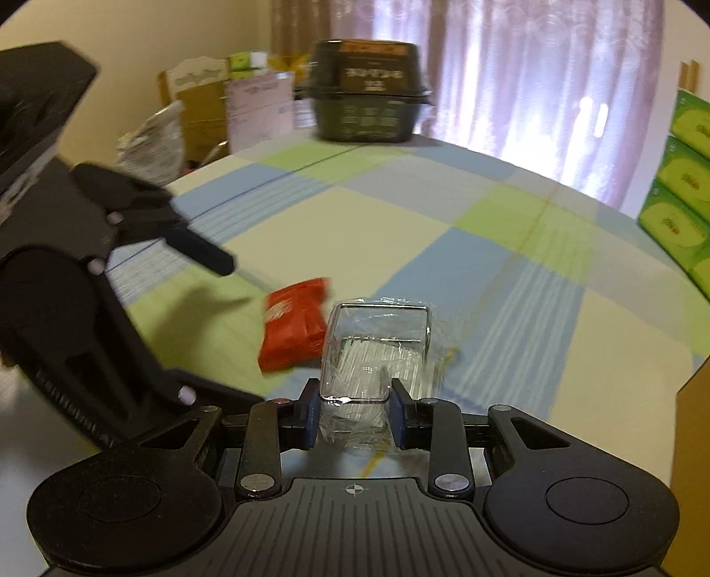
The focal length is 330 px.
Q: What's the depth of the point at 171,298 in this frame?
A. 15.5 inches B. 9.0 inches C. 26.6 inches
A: B
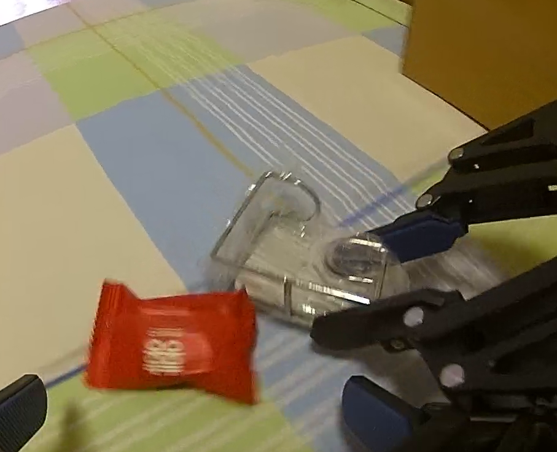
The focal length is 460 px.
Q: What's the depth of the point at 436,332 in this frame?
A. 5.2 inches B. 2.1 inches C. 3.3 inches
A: A
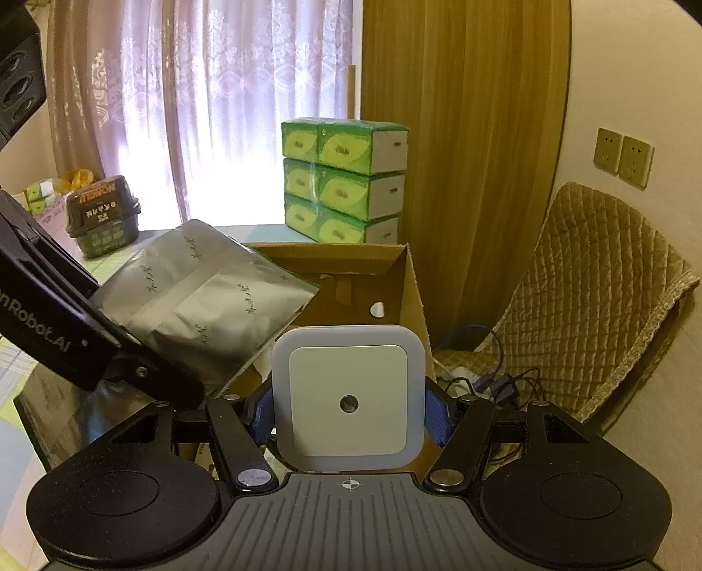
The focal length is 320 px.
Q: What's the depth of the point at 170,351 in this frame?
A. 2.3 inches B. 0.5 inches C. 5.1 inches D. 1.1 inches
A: C
